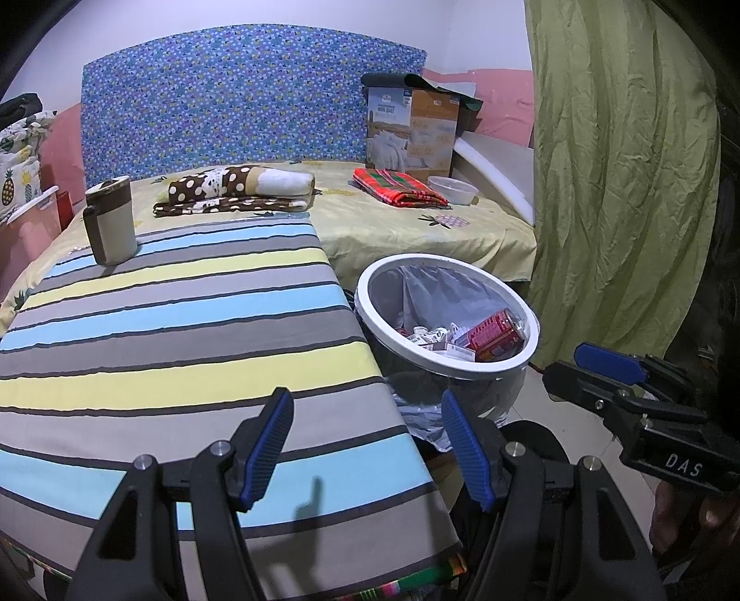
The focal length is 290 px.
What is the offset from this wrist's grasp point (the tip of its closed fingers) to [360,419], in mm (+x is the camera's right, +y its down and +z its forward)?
(-5, 41, 78)

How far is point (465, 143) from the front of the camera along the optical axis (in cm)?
117.8

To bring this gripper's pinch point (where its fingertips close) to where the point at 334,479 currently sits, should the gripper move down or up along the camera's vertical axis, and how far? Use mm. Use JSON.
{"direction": "down", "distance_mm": 72}

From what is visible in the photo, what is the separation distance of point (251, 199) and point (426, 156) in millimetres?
867

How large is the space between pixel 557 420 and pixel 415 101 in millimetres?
1388

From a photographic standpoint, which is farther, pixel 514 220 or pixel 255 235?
pixel 514 220

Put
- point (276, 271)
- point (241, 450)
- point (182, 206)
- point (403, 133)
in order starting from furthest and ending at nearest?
1. point (403, 133)
2. point (182, 206)
3. point (276, 271)
4. point (241, 450)

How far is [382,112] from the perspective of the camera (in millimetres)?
1130

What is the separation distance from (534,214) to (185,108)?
1639mm

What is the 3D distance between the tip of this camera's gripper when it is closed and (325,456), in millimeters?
83

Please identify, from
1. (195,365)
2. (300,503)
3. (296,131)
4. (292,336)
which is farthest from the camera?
(296,131)

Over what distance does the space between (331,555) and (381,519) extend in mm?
41

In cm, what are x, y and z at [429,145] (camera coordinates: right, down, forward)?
(29.8, -82.1, 114.2)

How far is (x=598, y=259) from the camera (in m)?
0.674

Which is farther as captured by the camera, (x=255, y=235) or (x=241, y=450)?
(x=255, y=235)

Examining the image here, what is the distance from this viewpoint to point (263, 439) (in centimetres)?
7.9

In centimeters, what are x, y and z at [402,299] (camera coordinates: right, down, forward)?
(5.8, -3.2, 45.6)

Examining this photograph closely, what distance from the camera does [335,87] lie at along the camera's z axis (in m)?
1.125

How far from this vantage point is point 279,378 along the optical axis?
22.8 centimetres

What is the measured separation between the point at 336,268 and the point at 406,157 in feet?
2.645

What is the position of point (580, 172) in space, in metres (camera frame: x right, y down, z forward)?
(0.753, -0.518, 0.692)

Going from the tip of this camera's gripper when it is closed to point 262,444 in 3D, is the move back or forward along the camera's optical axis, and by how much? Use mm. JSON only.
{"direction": "back", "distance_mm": 54}

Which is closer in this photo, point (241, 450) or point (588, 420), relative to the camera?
point (241, 450)

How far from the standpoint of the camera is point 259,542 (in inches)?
4.88

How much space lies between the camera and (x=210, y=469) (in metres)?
0.061

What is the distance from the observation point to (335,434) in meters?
0.196

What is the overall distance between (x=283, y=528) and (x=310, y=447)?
63 mm
